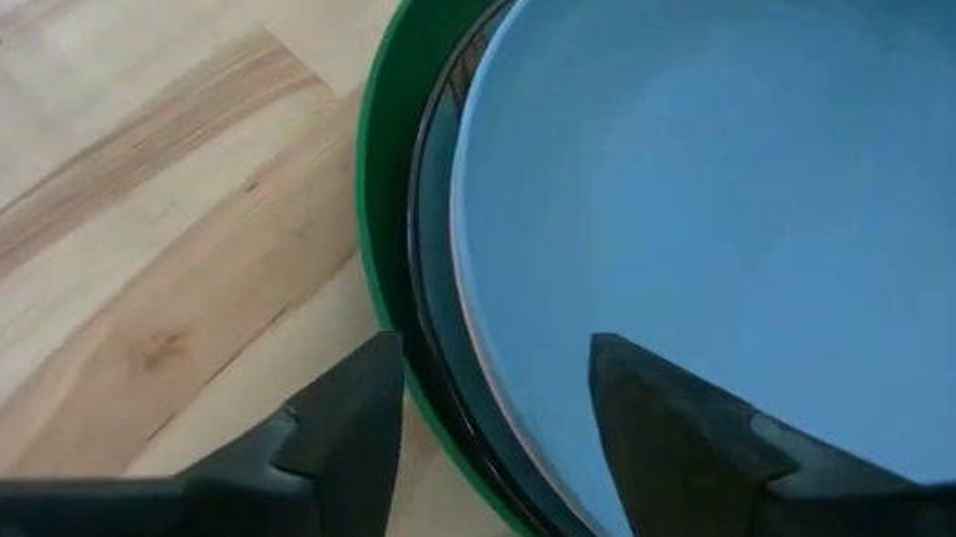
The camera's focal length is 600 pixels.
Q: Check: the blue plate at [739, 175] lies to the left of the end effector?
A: No
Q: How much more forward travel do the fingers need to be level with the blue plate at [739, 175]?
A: The blue plate at [739, 175] is 7.8 cm ahead.
